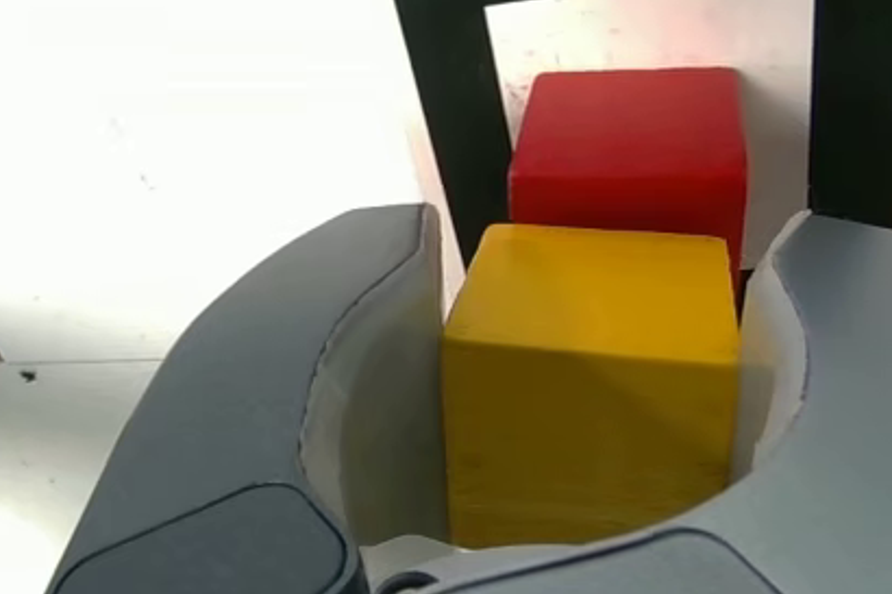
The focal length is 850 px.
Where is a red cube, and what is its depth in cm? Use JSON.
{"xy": [623, 149], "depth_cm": 14.6}
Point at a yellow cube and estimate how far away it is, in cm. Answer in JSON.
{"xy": [588, 342], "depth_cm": 11.0}
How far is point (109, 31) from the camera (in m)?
0.189
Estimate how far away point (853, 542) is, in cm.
6.0
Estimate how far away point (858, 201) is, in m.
0.179
